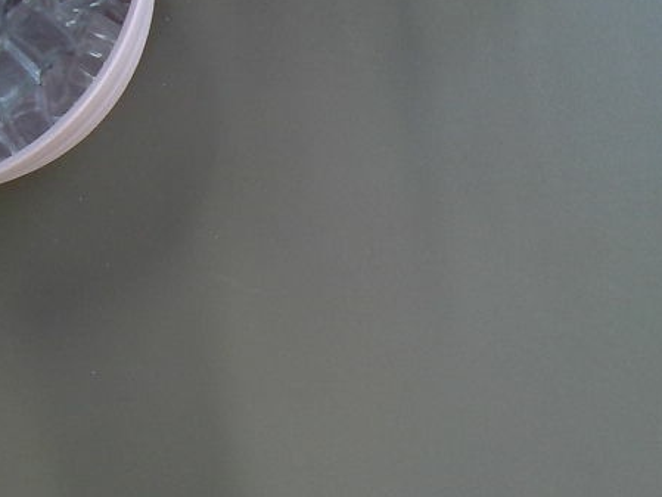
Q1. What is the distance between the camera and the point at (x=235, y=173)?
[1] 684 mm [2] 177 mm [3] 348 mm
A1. 3

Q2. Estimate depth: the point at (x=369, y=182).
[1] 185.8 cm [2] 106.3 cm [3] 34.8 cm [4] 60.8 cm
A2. 3

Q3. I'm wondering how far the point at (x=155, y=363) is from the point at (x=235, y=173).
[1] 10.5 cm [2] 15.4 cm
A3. 1

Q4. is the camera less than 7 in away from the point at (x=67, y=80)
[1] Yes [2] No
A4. 2

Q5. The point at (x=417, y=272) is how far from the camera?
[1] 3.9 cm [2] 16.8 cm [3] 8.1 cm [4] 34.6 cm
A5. 4

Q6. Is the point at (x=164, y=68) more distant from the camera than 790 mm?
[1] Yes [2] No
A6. 2

